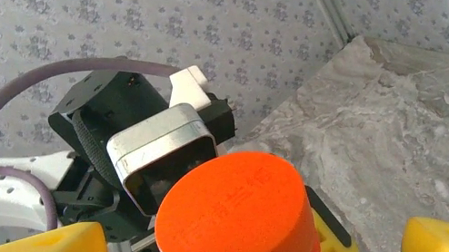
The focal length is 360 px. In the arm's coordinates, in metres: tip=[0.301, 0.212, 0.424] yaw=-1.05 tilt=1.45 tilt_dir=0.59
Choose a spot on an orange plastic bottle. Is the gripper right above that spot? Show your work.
Orange plastic bottle: pixel (237, 240)
Spot straight below the gripper: (263, 247)
Error right in the image ~ -0.007 m
Error up in the image ~ 0.003 m
Image right, in the arm's axes = (cos(yaw), sin(yaw)) = (cos(-1.05), sin(-1.05)) = (0.498, -0.867)
Image up, in the arm's axes = (-sin(yaw), cos(yaw)) = (0.867, 0.498)
Move = error right * image right + error up * image up = -0.007 * (0.498, -0.867) + 0.003 * (0.867, 0.498) = (-0.001, 0.008) m
New position = tip + move = (0.301, 0.212) + (-0.001, 0.008) = (0.300, 0.220) m
Distance to move = sqrt((-0.001)**2 + 0.008**2) = 0.008 m
Lined up (within 0.02 m)? 0.008 < 0.02, so yes
